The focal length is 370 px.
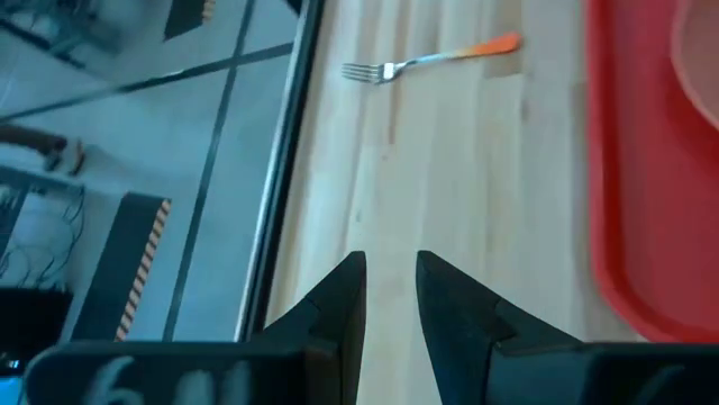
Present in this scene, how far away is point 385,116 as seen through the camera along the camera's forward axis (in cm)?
44.0

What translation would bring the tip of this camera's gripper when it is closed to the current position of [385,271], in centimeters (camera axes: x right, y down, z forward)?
(1.5, 5.1, 27.6)

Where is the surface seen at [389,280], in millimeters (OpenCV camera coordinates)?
(29, 78, 381)

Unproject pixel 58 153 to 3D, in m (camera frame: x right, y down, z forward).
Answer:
(-2.434, -0.418, 2.891)

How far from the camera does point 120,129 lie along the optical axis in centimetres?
257.0

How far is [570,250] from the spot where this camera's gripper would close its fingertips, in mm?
263

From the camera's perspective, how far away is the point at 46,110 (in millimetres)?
3312

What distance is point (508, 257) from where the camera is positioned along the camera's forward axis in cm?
33.3

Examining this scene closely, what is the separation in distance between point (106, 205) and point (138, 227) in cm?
45.8

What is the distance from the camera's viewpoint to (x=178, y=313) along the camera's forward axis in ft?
5.92

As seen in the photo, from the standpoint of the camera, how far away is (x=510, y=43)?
1.270ft

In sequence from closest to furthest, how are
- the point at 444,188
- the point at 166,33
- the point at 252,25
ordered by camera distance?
the point at 444,188
the point at 252,25
the point at 166,33

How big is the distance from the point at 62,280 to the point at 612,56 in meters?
3.08

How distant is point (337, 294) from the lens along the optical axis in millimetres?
76

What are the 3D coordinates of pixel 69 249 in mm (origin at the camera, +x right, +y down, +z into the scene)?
(-1992, 296, 2448)

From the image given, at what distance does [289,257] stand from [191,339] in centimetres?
156.5

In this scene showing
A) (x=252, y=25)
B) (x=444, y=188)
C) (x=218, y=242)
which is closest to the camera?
(x=444, y=188)

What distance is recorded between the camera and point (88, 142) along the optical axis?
108.27 inches

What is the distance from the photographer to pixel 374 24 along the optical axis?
19.30 inches

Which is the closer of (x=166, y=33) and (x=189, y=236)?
(x=189, y=236)

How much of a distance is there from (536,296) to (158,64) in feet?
9.68

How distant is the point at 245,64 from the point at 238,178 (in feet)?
2.33

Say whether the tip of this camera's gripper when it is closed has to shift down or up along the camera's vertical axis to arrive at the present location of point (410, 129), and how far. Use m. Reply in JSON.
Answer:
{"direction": "up", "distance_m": 0.106}

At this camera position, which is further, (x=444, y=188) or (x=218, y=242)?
(x=218, y=242)

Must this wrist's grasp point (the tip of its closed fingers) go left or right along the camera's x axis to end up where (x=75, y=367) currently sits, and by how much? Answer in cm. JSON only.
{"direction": "left", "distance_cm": 3.9}

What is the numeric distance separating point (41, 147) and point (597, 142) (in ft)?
12.69

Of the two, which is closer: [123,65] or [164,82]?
[164,82]
